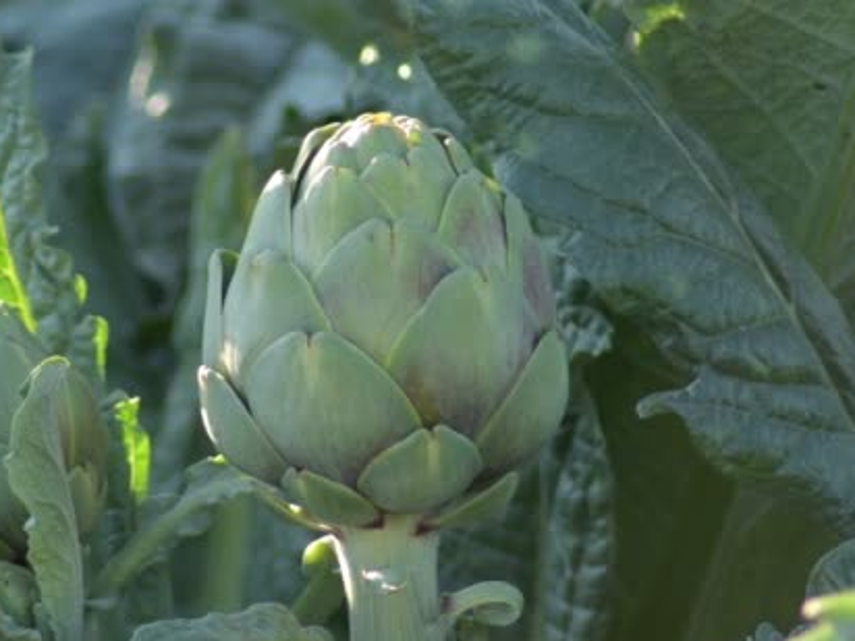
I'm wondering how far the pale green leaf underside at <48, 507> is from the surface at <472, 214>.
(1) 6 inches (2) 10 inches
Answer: (1)
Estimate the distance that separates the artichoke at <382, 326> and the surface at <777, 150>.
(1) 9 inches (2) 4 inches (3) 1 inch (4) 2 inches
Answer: (1)
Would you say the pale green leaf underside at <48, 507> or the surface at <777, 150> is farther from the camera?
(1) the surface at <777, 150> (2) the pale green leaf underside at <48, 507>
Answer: (1)
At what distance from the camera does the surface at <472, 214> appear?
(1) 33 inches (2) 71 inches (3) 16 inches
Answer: (1)
